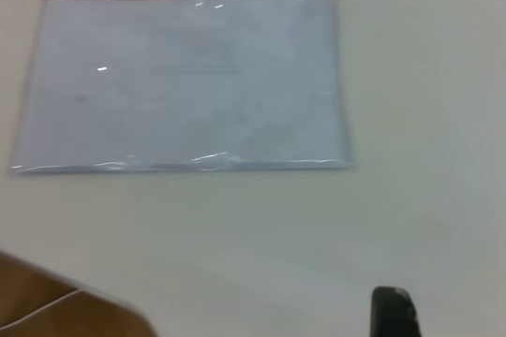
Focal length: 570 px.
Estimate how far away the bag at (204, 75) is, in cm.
58.1
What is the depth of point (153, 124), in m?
0.563
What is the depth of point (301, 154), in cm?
56.2
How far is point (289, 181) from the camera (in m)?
0.546
